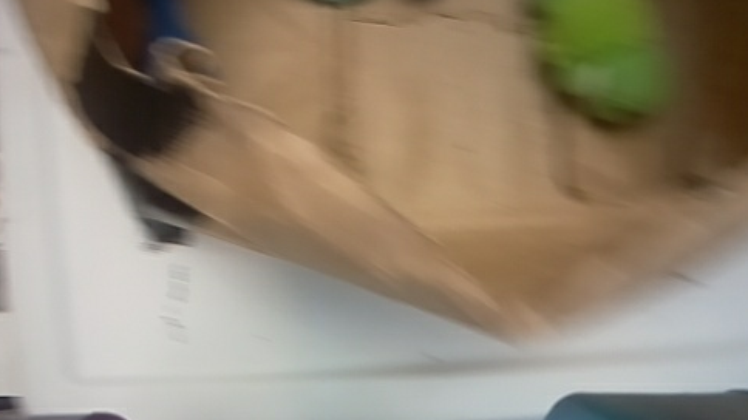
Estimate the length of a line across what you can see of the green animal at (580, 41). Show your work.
Real size ≈ 5.3 cm
Edges: (539, 51), (658, 25)
Apparent size = √((658 − 539)² + (51 − 25)²) = 122 px
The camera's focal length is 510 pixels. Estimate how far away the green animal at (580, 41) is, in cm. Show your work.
Distance from the camera = focal length × real size ÷ apparent size = 510 × 5.3 ÷ 122 = 22.2 cm
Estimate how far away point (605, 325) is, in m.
0.223
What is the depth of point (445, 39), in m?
0.227
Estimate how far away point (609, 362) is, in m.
0.221
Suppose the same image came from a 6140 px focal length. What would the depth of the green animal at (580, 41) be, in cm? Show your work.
Distance from the camera = focal length × real size ÷ apparent size = 6140 × 5.3 ÷ 122 = 266.7 cm
